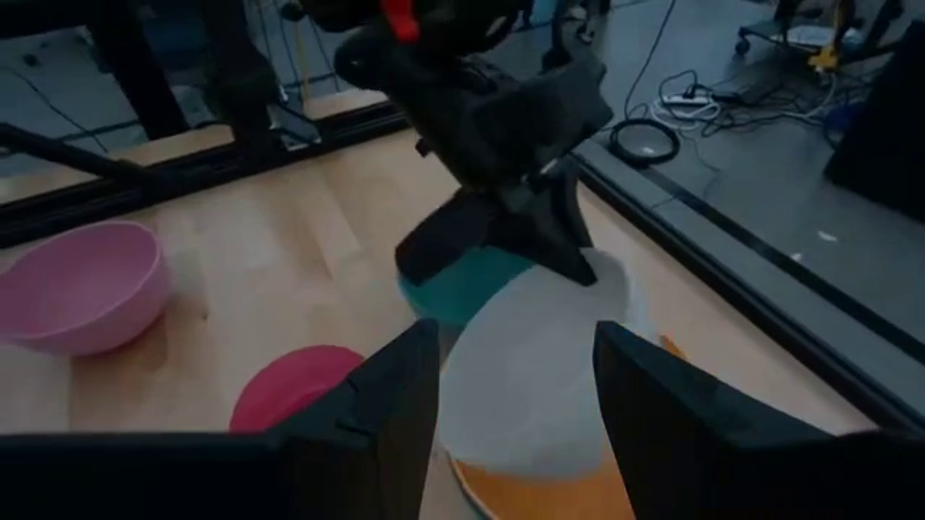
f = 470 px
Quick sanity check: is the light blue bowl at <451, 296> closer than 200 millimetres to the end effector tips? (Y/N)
N.

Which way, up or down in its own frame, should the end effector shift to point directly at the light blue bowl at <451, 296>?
Down.

